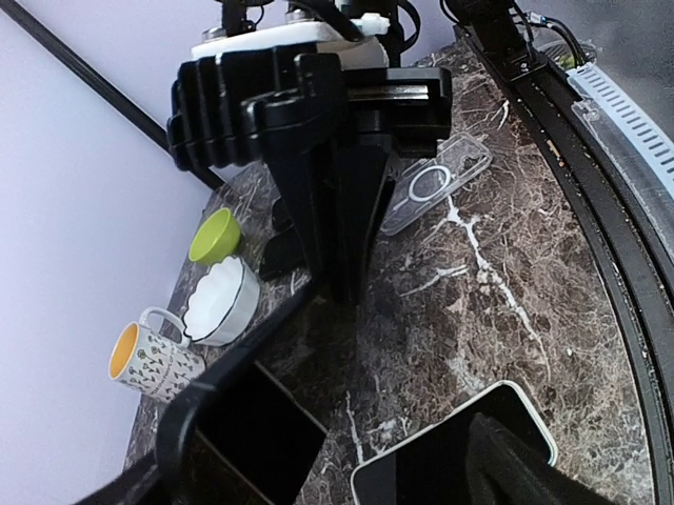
Seen from the wrist camera, the phone sits off the gripper axis vertically, at 14.5 cm down.
The straight-line distance between the gripper tips and the white bowl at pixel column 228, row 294 is 42.4 cm.
With respect to the gripper tips, the lateral displacement of the phone is 6.5 cm right.
Depth-wise, along the approach, the mug at pixel column 155, row 365 lies in front of the fingers by 25.2 cm.
